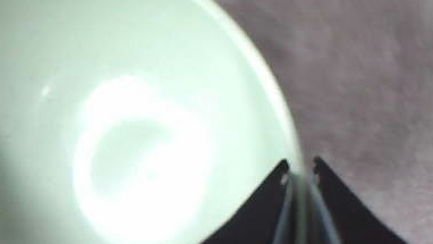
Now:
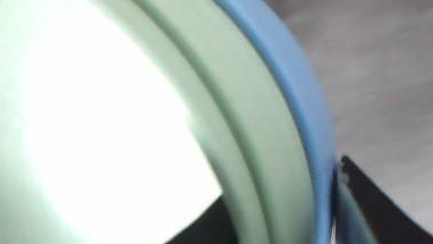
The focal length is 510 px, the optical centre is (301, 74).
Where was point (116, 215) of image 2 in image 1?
out of view
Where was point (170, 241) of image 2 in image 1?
on the gripper
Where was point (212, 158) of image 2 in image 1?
moved
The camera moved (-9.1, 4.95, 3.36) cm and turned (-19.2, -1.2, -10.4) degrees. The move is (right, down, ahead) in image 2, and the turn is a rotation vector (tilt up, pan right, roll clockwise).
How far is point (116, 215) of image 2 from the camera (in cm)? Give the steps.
In image 1: out of view, so can't triangulate
Depth ≈ 15.7 cm
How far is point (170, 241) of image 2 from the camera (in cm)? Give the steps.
In image 1: it moves with the camera, so can't triangulate
Depth ≈ 8.8 cm
